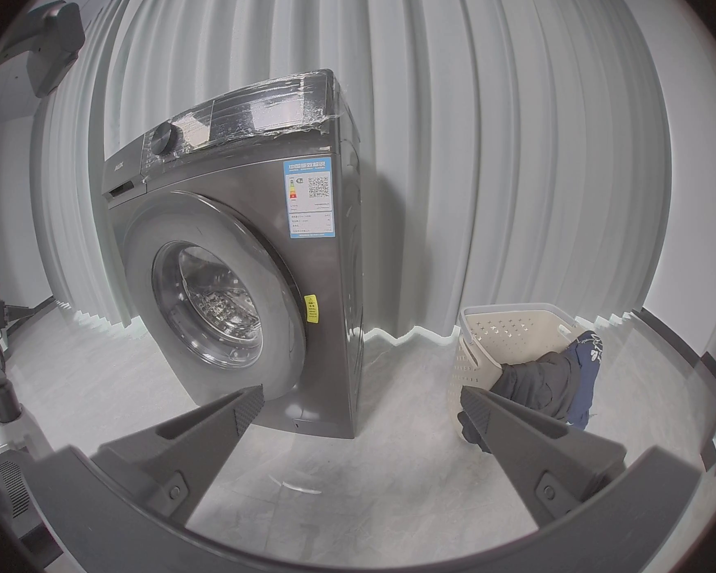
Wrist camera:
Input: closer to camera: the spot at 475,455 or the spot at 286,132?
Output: the spot at 286,132
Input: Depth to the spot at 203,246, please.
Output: about 29.8cm
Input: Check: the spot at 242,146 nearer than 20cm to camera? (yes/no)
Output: no
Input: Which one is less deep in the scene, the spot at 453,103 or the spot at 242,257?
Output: the spot at 242,257
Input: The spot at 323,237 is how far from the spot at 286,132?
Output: about 15.3cm
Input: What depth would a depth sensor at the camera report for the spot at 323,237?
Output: about 30.0cm
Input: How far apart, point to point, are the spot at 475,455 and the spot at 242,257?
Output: about 77.3cm
